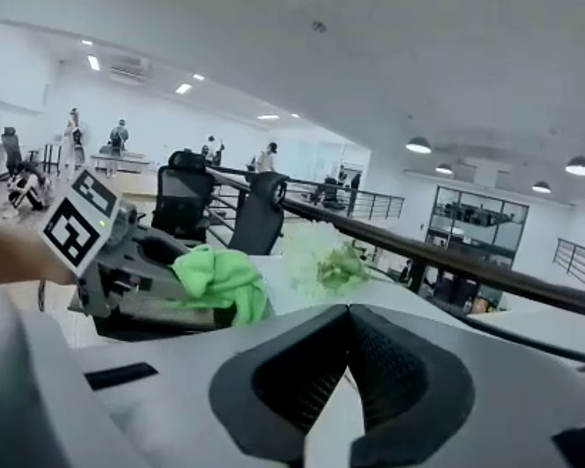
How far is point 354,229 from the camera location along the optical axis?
2.954ft

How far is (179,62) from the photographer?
221.5 centimetres

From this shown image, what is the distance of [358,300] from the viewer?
0.344m

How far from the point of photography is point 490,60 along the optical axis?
1613 millimetres

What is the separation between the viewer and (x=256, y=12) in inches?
79.80

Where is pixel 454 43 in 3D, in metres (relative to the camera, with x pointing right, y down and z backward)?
(2.118, -2.655, -1.711)

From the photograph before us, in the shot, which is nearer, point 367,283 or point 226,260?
point 226,260

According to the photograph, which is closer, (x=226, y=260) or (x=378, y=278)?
(x=226, y=260)

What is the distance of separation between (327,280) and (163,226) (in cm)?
198.4

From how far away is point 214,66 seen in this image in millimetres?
2457

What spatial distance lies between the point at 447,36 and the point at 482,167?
430.4cm

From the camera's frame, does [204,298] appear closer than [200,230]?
Yes

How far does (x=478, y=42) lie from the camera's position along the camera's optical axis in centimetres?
145.1

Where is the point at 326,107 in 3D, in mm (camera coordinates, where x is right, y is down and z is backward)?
(569, -2474, -3752)

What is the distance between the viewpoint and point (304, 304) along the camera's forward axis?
1.039 feet

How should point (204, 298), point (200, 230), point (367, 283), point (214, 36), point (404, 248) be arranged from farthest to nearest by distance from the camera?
point (214, 36), point (200, 230), point (404, 248), point (367, 283), point (204, 298)

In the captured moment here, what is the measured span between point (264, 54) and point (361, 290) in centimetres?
351.5

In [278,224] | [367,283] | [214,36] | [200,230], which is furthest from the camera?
[214,36]

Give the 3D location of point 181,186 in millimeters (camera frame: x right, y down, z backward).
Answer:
(-1019, -404, -1918)

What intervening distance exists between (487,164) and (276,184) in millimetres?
6396

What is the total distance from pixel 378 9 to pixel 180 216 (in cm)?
336.9

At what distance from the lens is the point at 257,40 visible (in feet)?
7.748

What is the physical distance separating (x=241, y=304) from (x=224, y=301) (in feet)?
0.079
